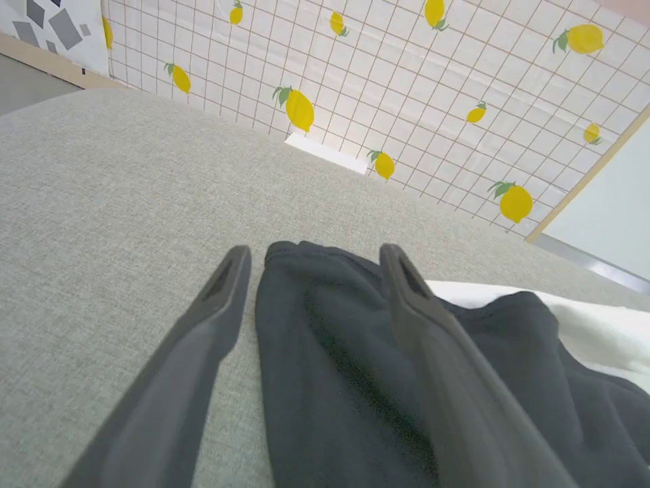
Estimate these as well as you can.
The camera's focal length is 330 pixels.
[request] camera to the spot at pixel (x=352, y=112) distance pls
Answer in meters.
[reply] around 0.826 m
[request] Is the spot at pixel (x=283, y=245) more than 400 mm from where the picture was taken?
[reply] no
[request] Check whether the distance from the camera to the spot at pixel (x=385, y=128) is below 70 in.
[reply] yes
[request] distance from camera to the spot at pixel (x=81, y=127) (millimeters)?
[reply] around 285 mm
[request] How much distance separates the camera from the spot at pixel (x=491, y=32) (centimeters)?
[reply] around 66.5 cm
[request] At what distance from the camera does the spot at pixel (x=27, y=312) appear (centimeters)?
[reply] around 15.6 cm
